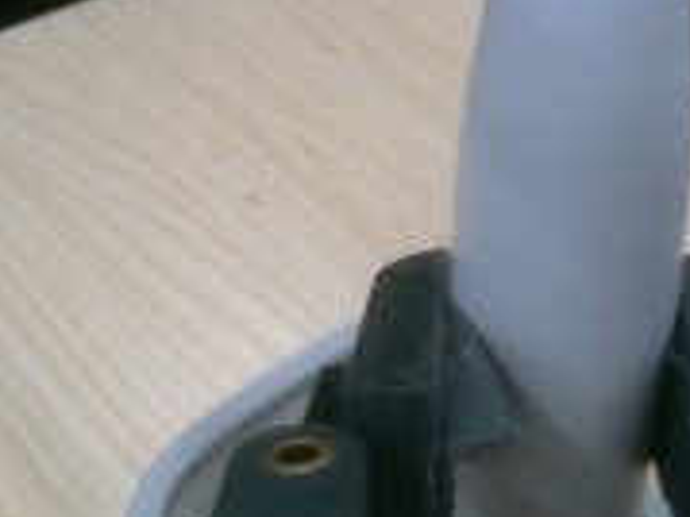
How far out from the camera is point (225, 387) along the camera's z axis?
11.93 inches

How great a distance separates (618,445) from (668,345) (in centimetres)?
1.2

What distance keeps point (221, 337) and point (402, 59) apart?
18.3 cm

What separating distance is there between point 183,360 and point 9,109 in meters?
0.17

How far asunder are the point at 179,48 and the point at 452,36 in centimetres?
13.9

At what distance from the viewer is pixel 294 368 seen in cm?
17.2

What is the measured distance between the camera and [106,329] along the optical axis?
324 millimetres

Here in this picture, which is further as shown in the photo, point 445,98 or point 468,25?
point 468,25

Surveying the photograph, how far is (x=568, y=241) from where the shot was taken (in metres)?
0.08

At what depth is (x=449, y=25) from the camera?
44.2cm

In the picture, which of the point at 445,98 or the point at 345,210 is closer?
the point at 345,210

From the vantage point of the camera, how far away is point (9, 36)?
1.497ft

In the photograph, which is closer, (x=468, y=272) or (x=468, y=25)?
(x=468, y=272)

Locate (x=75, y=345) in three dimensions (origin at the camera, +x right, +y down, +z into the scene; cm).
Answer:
(-9.5, 3.1, 32.0)

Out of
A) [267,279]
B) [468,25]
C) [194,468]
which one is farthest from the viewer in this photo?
[468,25]

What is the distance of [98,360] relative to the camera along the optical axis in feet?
1.03

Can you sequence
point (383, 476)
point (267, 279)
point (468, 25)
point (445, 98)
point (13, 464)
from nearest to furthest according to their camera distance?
point (383, 476) → point (13, 464) → point (267, 279) → point (445, 98) → point (468, 25)

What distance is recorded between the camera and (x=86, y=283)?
0.34 m

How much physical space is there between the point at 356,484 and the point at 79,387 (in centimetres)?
26.0

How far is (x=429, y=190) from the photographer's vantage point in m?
0.36

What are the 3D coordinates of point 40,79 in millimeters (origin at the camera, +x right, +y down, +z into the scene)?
(-144, -86, 429)

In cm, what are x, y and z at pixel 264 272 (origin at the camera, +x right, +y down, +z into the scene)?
(-3.0, 0.5, 33.7)

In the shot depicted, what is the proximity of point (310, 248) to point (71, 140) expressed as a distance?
12.9 cm
